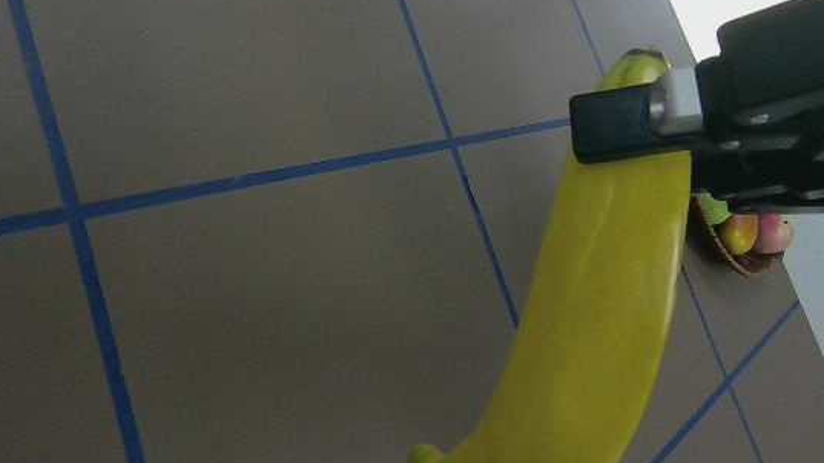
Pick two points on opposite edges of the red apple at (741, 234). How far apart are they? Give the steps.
True span ≈ 5.8 cm
Endpoints: (717, 234), (757, 234)
Apparent span = 757 − 717 = 40 px
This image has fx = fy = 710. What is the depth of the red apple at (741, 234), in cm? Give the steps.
Distance = focal length × true span ÷ apparent span = 710 × 5.8 ÷ 40 = 103.0 cm
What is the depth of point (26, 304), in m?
0.411
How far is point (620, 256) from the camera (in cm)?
22.5
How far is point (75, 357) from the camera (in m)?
0.419
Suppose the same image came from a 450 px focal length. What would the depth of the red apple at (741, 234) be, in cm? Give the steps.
Distance = focal length × true span ÷ apparent span = 450 × 5.8 ÷ 40 = 65.2 cm
